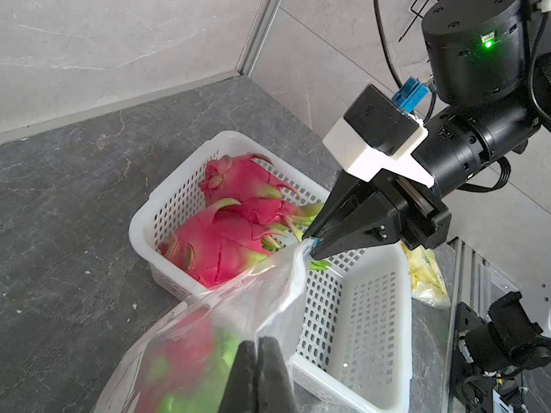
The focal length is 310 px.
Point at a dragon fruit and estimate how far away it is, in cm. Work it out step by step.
Pixel: (238, 179)
Edges: (244, 154), (249, 200)
Size in the image = sqrt((249 - 244)^2 + (200 - 154)^2) = 46 px
Actual size ≈ 6.5 cm
Distance = focal length * actual size / size in the image = 310 * 6.5 / 46 = 43.8 cm
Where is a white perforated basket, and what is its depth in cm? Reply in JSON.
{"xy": [353, 367], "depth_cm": 41.2}
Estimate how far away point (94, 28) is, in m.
0.49
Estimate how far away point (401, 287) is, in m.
0.45
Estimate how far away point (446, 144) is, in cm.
23.9
